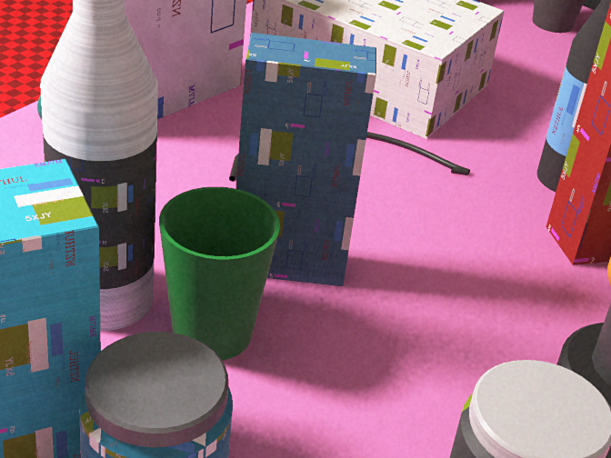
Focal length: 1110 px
Depth of the box near (23,304) from the viewer? Tell me briefly.
Around 61.8 cm.

Of the cup near (217,283) and the point at (31,171), which has the smaller depth? Answer in a sentence.
The point at (31,171) sits closer.

Is the camera closer to the point at (263,353) than to the point at (31,278)?
no

Could you estimate how far the point at (370,138) is from the camera? Tell me briefly.
Approximately 106.1 cm.

So is the point at (336,32) further from the camera than 210 cm, would you say?
no

distance from the cup near (217,283) to the box near (23,304)? Answer in a sentence.
That's roughly 16.0 cm.

